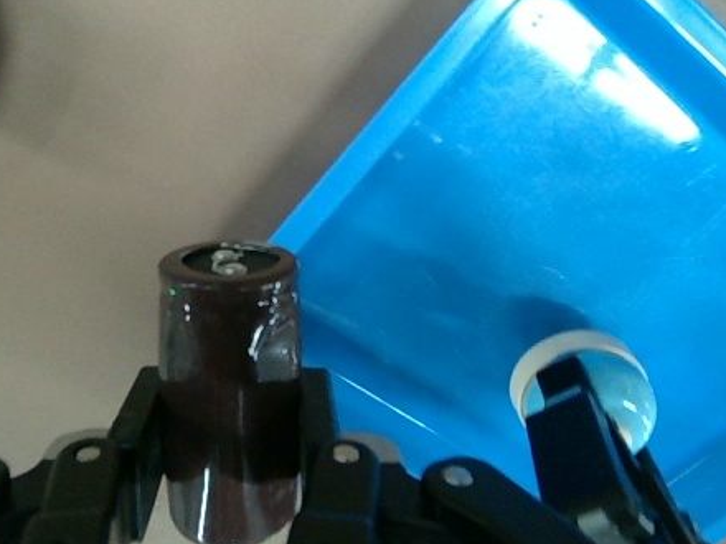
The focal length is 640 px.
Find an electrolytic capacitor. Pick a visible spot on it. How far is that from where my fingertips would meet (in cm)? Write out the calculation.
Where the fingertips would meet: pixel (232, 426), depth ≈ 16.4 cm
Electrolytic capacitor: pixel (226, 394), depth ≈ 12.5 cm
Ahead = object depth − fingertip depth = 12.5 − 16.4 = -3.9 cm
Right of the fingertips ≈ 0.1 cm
Down from the fingertips ≈ -2.1 cm
Straight-line distance = √(ahead² + right² + down²) = √((-3.9)² + 0.1² + (-2.1)²) = 4.4 cm
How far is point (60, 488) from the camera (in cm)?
10.6
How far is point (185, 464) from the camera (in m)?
0.13
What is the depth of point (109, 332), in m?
0.34
